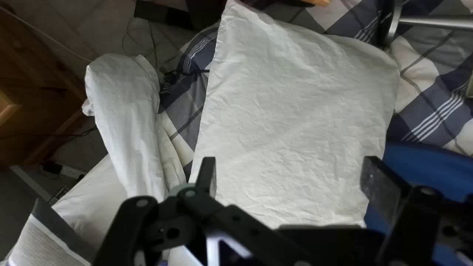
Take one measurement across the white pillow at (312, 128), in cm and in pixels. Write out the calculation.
Actual span ≈ 40.7 cm
Opposite edges: (206, 101), (383, 147)
Apparent span = √((383 - 206)² + (147 - 101)²) = 183 px
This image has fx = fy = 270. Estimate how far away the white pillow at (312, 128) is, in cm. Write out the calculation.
Distance = focal length × actual span / apparent span = 270 × 40.7 / 183 = 60.0 cm
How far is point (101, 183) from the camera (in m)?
0.737
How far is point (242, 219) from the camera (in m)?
0.092
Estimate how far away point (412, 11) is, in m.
0.679
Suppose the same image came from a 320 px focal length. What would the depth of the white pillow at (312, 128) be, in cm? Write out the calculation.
Distance = focal length × actual span / apparent span = 320 × 40.7 / 183 = 71.2 cm
